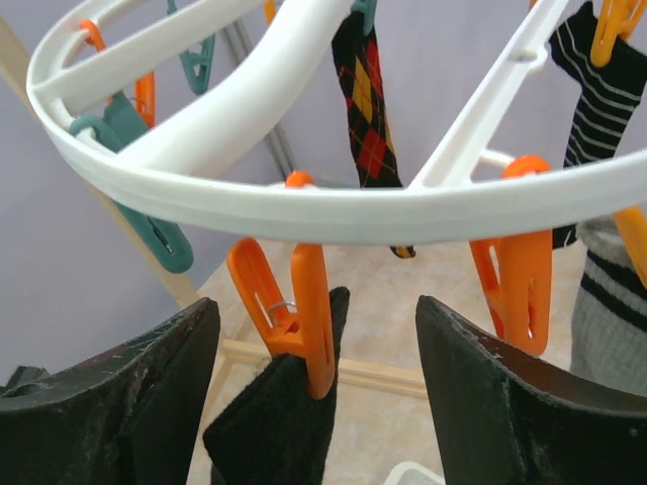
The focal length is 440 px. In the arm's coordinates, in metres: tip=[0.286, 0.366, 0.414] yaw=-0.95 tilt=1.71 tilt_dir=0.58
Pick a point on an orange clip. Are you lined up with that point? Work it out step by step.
Orange clip: at (297, 333)
Going straight down, the gripper lands: below the image
Offset right in the image ≈ -0.004 m
Offset up in the image ≈ -0.017 m, ignoring height (the point only appears above the landing spot because of the viewpoint)
Image right, in the arm's axes = (cos(yaw), sin(yaw)) = (cos(-0.95), sin(-0.95)) = (0.582, -0.813)
Image up, in the arm's axes = (-sin(yaw), cos(yaw)) = (0.813, 0.582)
Move = offset right · image right + offset up · image up = -0.004 · (0.582, -0.813) + (-0.017) · (0.813, 0.582) = (-0.016, -0.007) m
Goal = tip + move = (0.286, 0.366) + (-0.016, -0.007) = (0.270, 0.359) m
Length of the move = √((-0.016)² + (-0.007)²) = 0.017 m
Lined up (within 0.02 m)? 0.017 < 0.02, so yes
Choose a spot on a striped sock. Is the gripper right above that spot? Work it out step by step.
Striped sock: at (613, 83)
Going straight down, the gripper lands: below the image
Offset right in the image ≈ 0.192 m
Offset up in the image ≈ 0.192 m
Image right, in the arm's axes = (cos(yaw), sin(yaw)) = (cos(-0.95), sin(-0.95)) = (0.582, -0.813)
Image up, in the arm's axes = (-sin(yaw), cos(yaw)) = (0.813, 0.582)
Move = offset right · image right + offset up · image up = 0.192 · (0.582, -0.813) + 0.192 · (0.813, 0.582) = (0.268, -0.044) m
Goal = tip + move = (0.286, 0.366) + (0.268, -0.044) = (0.554, 0.322) m
Length of the move = √(0.268² + (-0.044)²) = 0.272 m
Lined up (within 0.02 m)? 0.272 ≥ 0.02, so no
